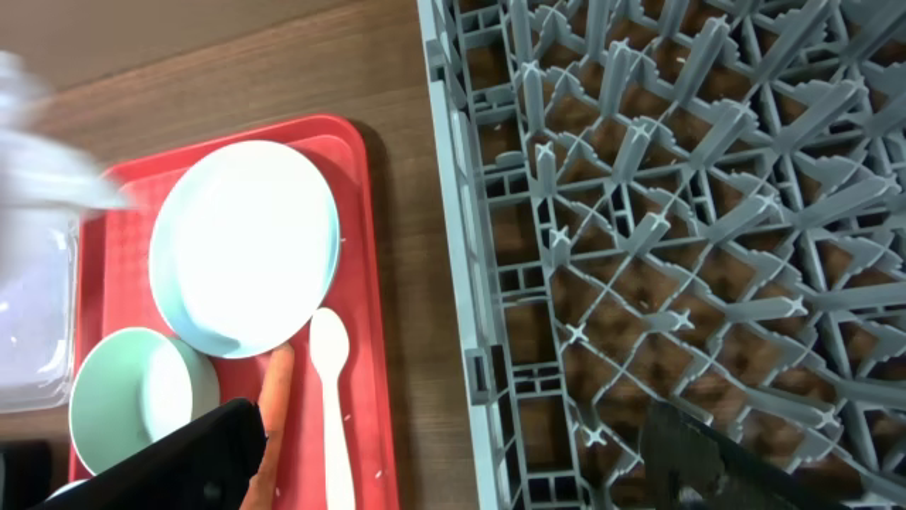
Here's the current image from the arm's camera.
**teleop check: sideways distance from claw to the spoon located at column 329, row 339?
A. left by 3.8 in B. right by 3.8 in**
A

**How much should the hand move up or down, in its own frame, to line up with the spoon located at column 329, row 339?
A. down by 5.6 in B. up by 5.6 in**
A

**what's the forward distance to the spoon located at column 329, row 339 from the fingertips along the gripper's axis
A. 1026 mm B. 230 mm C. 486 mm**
B

